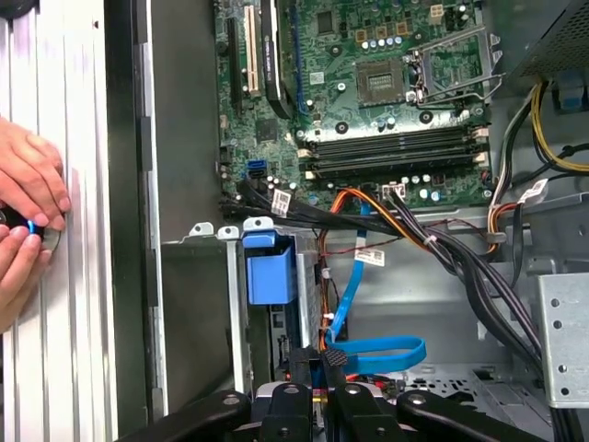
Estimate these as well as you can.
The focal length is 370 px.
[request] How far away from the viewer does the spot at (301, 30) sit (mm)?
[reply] 354 millimeters
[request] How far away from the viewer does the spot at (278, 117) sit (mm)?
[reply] 353 millimeters
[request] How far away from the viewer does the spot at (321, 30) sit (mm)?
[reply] 349 millimeters
